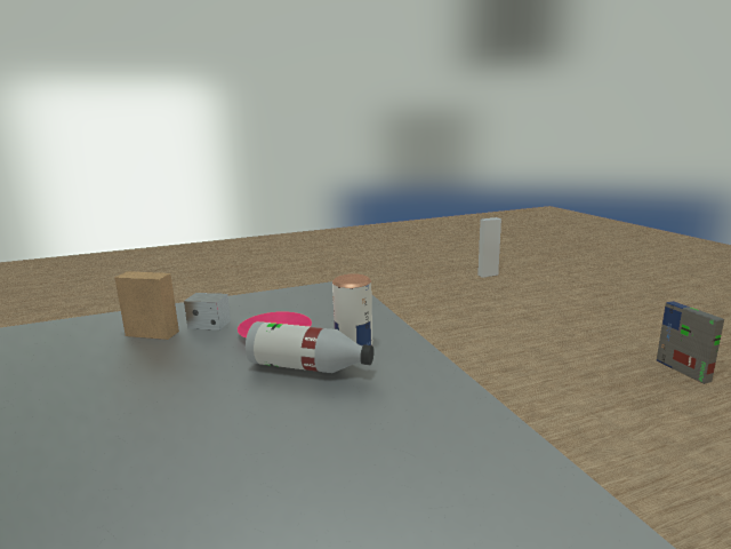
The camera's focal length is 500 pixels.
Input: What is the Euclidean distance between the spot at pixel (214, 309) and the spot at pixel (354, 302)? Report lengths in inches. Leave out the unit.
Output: 12
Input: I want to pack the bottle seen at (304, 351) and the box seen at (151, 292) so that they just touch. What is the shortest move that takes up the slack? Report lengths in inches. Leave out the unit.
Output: 8
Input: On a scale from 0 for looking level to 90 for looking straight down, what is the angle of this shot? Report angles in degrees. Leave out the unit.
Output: 17
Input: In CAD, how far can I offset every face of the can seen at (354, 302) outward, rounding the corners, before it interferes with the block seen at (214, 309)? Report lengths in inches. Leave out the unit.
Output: 9
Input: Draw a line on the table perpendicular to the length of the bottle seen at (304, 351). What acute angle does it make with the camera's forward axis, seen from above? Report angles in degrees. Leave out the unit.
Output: 17
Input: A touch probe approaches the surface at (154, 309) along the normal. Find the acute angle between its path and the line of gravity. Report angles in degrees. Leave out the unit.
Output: 90
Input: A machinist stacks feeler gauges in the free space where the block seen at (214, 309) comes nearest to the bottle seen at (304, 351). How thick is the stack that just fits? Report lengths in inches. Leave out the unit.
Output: 6
